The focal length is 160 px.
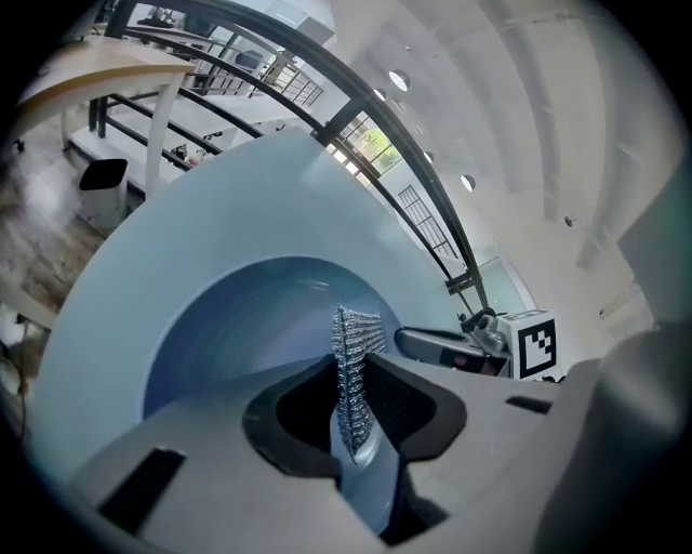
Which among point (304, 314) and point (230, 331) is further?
point (304, 314)

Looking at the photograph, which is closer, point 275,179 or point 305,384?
point 305,384

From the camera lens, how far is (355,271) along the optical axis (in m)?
0.255

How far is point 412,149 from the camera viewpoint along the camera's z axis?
0.545m

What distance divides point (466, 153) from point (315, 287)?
6.703 metres

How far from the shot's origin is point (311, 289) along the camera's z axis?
14.9 centimetres

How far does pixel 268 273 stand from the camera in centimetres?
11.3

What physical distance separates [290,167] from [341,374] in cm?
31.9

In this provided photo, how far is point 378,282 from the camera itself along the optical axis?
0.298 m

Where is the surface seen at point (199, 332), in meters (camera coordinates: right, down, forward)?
(-0.084, 0.032, 0.071)

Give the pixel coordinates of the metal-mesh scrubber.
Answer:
(356, 347)

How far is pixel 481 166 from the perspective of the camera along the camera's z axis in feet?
12.332

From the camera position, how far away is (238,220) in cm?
13.9

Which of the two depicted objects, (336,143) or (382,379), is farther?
(336,143)

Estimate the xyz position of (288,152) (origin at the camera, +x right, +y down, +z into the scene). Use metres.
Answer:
(-0.122, -0.250, 0.274)

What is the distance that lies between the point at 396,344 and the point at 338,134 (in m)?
0.719

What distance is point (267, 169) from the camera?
0.204 m

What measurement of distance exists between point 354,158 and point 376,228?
1.324ft
